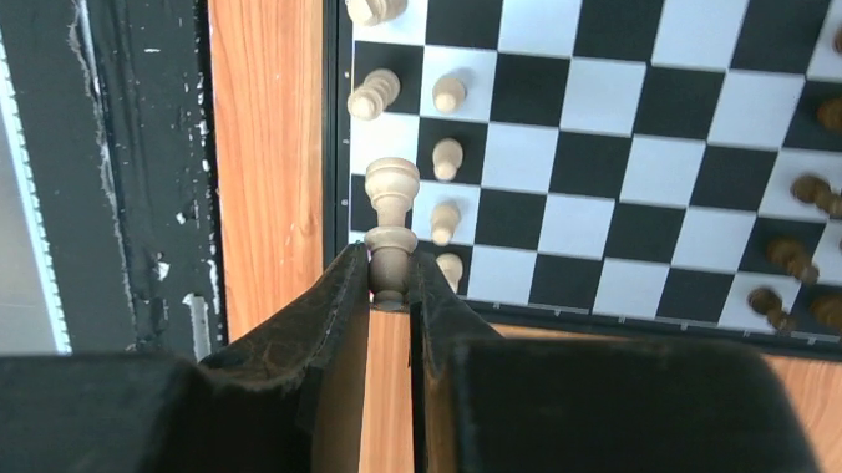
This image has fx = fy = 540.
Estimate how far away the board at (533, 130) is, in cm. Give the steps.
Physical span ≈ 24.3 cm
Edges: (331, 130), (823, 130)
Span in the image = 823 - 331 = 492 px
Depth = focal length · physical span / span in the image = 540 · 24.3 / 492 = 26.7 cm
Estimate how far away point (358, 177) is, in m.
0.293
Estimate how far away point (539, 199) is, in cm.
28.6
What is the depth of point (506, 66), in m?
0.261
